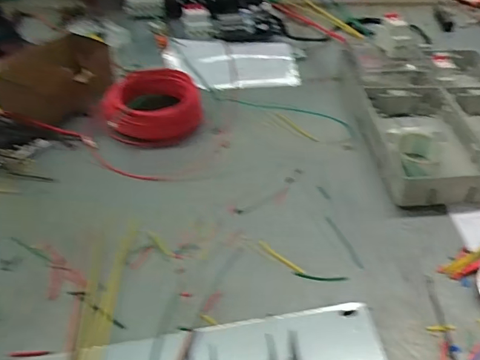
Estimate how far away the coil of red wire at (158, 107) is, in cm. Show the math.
Opposite edges: (100, 106), (202, 106)
True span ≈ 20.1 cm
Span in pixels = 202 - 100 = 102 px
Focal length ≈ 450 px
Distance from the camera = focal length × true span / span in pixels = 450 × 20.1 / 102 = 88.7 cm
